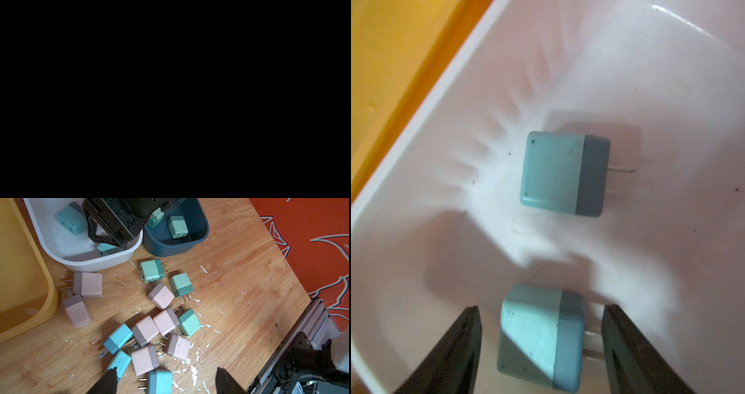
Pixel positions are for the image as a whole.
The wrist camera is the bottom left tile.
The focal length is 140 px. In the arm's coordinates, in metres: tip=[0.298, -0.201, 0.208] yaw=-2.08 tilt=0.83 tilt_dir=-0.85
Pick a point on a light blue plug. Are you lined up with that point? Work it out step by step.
Light blue plug: pixel (159, 383)
Where the gripper would land if lowered straight down: (133, 355)
Gap right in the picture ≈ 0.049 m
Gap up in the picture ≈ -0.044 m
Picture right, in the arm's axes = (cos(yaw), sin(yaw)) = (cos(-2.08), sin(-2.08)) = (-0.487, -0.873)
Picture up, in the arm's axes = (-sin(yaw), cos(yaw)) = (0.873, -0.487)
Move = gap right × picture right + gap up × picture up = 0.049 × (-0.487, -0.873) + (-0.044) × (0.873, -0.487) = (-0.062, -0.021) m
New position = tip + move = (0.298, -0.201) + (-0.062, -0.021) = (0.236, -0.222) m
Length of the move = √((-0.062)² + (-0.021)²) = 0.065 m
Lined up (within 0.02 m)? 0.065 ≥ 0.02, so no
